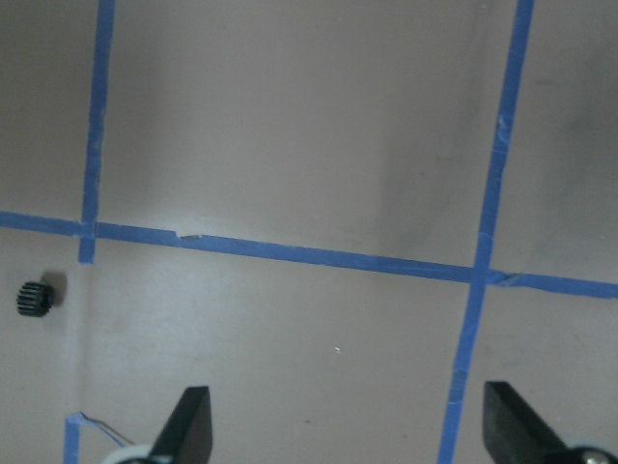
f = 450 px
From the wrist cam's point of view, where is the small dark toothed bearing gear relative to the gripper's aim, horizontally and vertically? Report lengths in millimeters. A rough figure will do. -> Left: 181 mm and up: 4 mm
